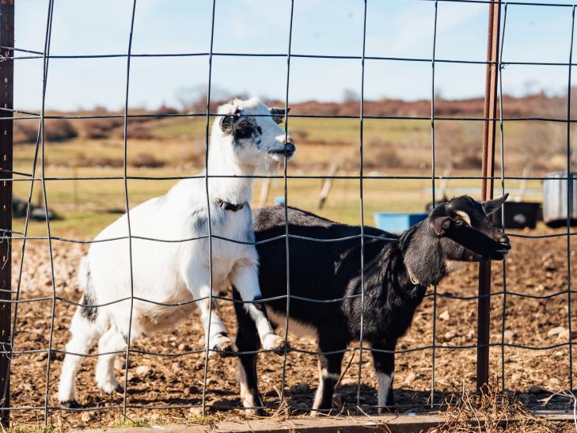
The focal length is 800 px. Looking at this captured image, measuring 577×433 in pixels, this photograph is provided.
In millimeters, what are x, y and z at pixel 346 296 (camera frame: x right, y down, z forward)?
(414, 575, 5773)

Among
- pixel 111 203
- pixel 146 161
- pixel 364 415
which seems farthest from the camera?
pixel 146 161

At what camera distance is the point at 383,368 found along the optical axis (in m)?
5.78

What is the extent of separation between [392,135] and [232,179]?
52.4m

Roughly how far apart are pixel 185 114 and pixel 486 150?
2217mm

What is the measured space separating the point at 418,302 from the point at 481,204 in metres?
0.87

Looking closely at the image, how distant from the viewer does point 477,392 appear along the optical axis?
18.5ft

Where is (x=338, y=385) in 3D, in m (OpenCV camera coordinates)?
(0.42, 1.43, 6.75)

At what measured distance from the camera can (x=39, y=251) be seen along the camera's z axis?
1451 centimetres

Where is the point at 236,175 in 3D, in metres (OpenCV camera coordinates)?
(-0.35, -0.28, 5.39)

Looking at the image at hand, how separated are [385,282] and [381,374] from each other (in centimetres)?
66

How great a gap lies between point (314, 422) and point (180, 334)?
11.0 ft

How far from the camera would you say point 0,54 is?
5.15m

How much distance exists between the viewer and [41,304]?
9.55 metres

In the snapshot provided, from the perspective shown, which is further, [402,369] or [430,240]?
[402,369]

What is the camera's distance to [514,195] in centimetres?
3219

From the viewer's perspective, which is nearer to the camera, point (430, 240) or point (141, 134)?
point (430, 240)

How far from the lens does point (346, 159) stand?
1850 inches

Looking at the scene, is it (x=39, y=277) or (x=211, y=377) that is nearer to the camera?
(x=211, y=377)

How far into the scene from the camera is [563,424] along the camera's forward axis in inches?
208

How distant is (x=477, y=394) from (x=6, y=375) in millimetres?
3205

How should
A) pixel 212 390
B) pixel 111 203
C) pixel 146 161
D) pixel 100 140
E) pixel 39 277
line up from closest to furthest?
pixel 212 390 < pixel 39 277 < pixel 111 203 < pixel 146 161 < pixel 100 140

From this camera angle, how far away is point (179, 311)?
5.88 meters
